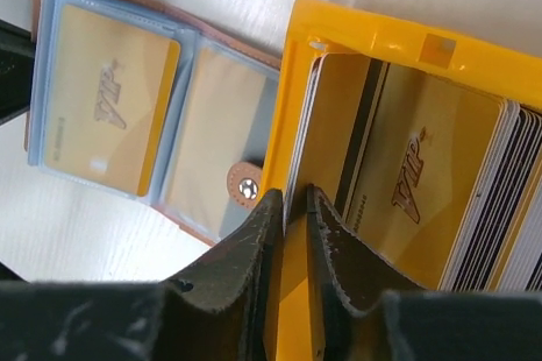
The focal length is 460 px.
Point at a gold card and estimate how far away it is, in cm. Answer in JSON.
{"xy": [114, 68], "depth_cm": 21.0}
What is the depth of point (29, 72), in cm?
21.1
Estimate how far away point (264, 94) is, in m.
0.200
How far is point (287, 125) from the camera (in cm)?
15.9
